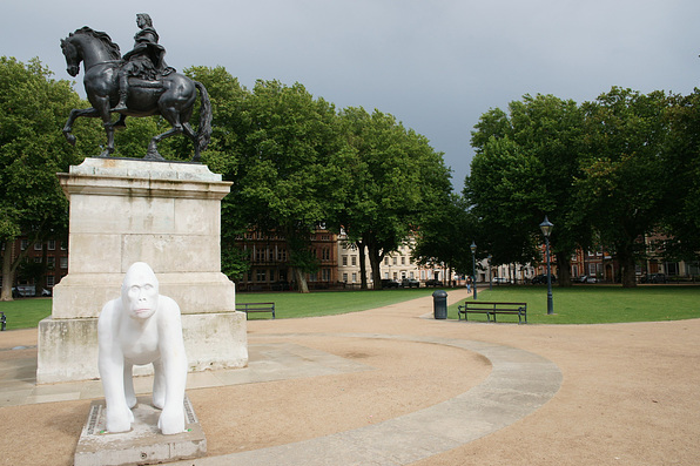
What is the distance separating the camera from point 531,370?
28.0 ft

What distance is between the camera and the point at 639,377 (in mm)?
8043

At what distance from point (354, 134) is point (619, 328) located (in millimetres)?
38413

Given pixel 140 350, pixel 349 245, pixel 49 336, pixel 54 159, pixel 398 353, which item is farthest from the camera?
pixel 349 245

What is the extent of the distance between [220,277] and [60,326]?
2.68m

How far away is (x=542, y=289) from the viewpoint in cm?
4552

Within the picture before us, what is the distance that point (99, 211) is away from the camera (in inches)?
329

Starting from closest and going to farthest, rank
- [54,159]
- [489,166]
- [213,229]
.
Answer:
[213,229]
[54,159]
[489,166]

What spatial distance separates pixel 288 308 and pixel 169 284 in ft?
65.7

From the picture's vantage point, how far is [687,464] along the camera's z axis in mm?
4368

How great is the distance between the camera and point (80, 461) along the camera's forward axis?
13.7 ft

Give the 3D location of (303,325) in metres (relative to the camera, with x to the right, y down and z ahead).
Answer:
(-1.74, 3.47, 18.00)

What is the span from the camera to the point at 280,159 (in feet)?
140

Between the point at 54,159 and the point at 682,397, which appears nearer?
the point at 682,397

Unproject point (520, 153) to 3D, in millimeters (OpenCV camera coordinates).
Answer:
(15629, -7314, 44210)

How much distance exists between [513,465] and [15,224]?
42.1 m

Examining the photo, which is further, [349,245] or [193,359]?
[349,245]

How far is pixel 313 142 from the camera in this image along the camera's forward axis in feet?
145

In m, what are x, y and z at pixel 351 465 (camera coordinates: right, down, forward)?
(0.01, 2.10, 4.35)

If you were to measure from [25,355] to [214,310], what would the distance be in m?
6.13

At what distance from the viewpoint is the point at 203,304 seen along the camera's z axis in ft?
28.4

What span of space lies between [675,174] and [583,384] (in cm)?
3736
